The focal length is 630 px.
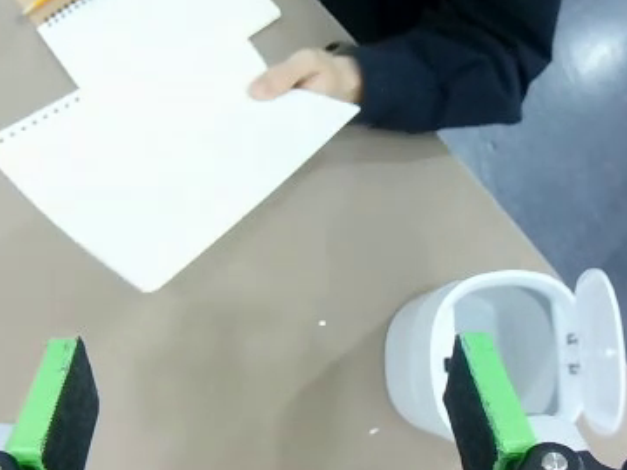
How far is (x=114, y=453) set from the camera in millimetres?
520

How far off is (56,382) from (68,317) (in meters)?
0.455

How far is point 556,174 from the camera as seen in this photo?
162.5 centimetres

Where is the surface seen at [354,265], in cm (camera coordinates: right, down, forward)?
(3.8, 2.8, 58.3)

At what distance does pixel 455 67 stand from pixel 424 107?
4.8 centimetres

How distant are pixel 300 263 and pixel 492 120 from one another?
9.27 inches

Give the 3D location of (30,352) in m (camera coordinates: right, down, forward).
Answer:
(-0.254, 0.108, 0.525)

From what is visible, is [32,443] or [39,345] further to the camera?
[39,345]

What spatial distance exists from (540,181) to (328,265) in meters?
1.204

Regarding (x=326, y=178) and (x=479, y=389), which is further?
(x=326, y=178)

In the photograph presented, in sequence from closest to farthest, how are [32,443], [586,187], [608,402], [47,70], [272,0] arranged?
1. [32,443]
2. [608,402]
3. [47,70]
4. [272,0]
5. [586,187]

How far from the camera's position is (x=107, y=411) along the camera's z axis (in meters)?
0.526

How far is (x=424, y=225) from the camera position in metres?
0.600

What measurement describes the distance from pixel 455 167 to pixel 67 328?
40.0 cm

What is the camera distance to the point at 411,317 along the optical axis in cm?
52.2

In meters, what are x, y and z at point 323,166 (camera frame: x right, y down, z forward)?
(0.009, -0.065, 0.598)

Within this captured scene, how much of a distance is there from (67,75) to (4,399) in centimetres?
31.4

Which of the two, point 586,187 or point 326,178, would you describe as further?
point 586,187

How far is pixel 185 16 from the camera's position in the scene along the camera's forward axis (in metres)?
0.606

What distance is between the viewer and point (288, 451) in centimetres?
54.1

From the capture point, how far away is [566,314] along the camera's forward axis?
1.531 ft

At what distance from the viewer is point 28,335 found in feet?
1.731

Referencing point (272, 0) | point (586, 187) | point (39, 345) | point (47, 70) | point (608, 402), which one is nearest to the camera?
point (608, 402)
